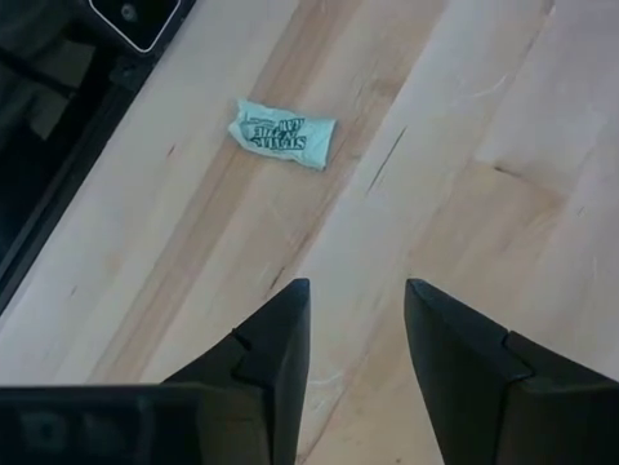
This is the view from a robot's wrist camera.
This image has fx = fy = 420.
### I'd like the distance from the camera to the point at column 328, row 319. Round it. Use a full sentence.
The point at column 328, row 319 is at a depth of 0.19 m.

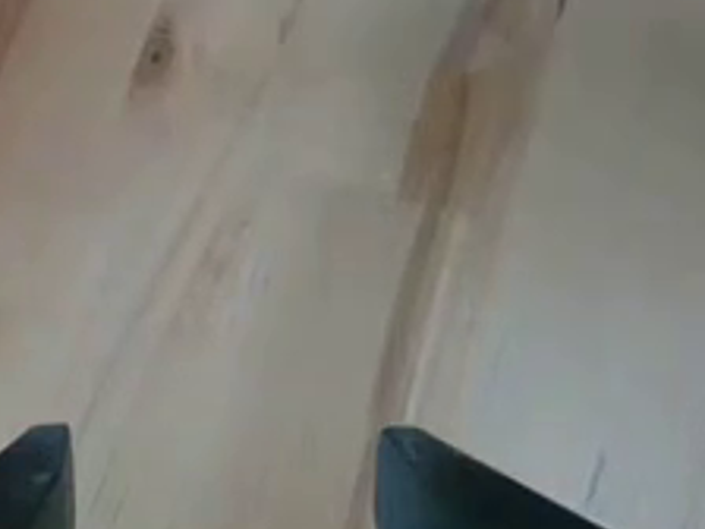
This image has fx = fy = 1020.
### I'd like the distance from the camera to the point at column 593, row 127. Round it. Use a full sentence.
The point at column 593, row 127 is at a depth of 0.23 m.

